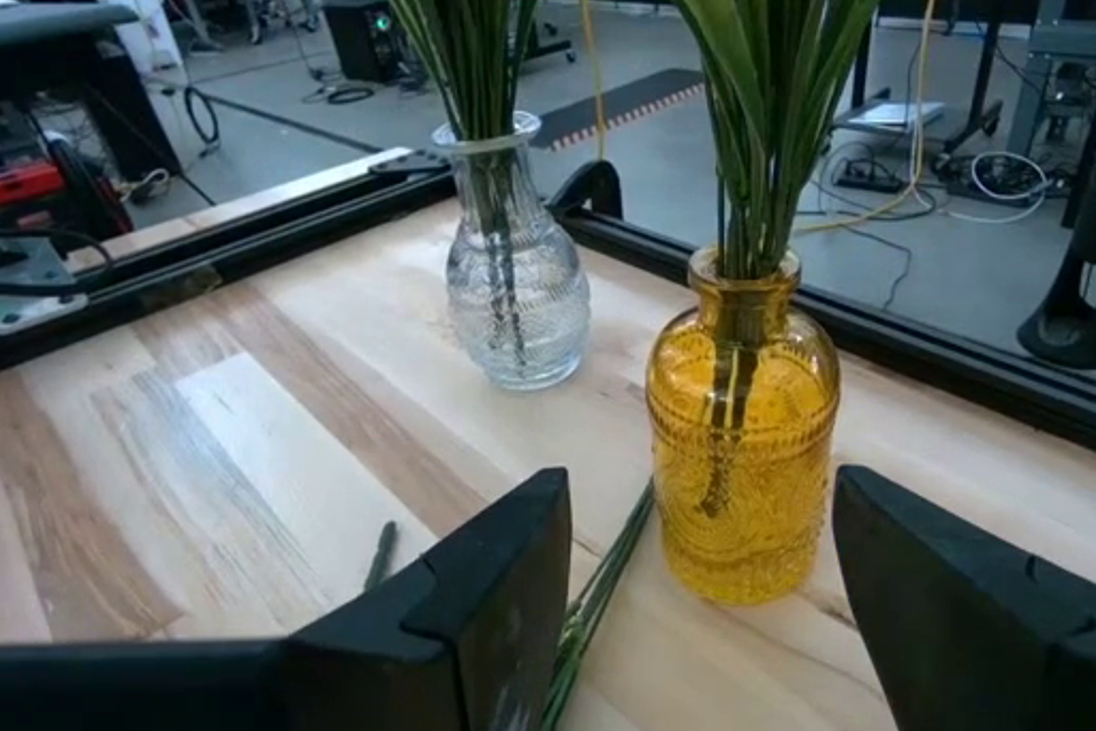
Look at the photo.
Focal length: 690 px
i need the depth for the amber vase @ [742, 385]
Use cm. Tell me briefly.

Measured from the camera, the amber vase @ [742, 385] is 21.1 centimetres away.

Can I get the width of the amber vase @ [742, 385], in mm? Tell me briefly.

The real width of the amber vase @ [742, 385] is roughly 58 millimetres.

